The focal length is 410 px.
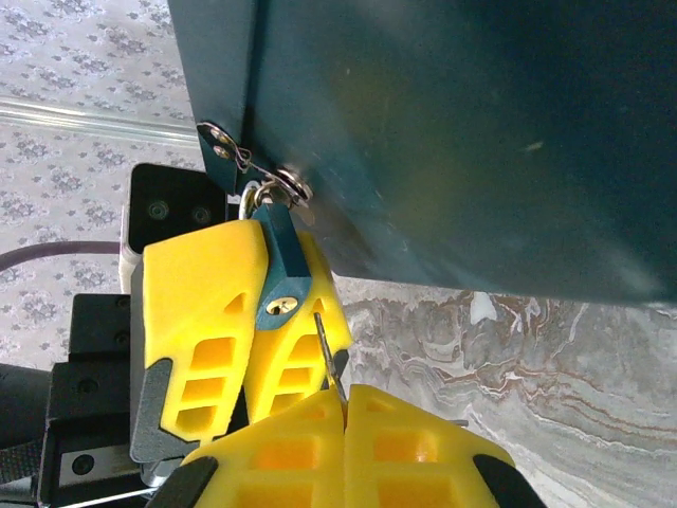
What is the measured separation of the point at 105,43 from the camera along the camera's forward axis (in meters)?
0.605

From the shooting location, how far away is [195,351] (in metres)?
0.103

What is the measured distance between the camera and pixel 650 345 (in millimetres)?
120

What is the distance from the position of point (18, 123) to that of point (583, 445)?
3.086 ft

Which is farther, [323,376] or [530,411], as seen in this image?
[530,411]

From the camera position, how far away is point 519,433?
0.170m

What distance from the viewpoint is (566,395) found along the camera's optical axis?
148 mm

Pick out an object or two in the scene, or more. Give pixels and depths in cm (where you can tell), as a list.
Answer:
- small teal padlock [277, 259]: 9.7 cm
- metal catch [224, 143]: 12.1 cm
- brass keyhole [280, 307]: 10.4 cm
- thin metal key [325, 348]

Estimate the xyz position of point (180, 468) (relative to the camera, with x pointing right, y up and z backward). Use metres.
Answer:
(-0.024, -0.032, -0.062)

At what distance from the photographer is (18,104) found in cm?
72.3

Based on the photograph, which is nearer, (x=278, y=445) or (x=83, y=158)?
(x=278, y=445)

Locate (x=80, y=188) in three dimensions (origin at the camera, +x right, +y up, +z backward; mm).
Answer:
(-467, 116, -736)

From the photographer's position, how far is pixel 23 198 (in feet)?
2.320

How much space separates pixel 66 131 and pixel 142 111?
0.146 meters

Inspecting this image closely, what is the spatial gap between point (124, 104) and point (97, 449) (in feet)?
2.494

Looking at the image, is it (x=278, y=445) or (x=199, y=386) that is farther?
(x=199, y=386)

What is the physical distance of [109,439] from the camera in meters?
0.133

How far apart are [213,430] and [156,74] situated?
701 millimetres
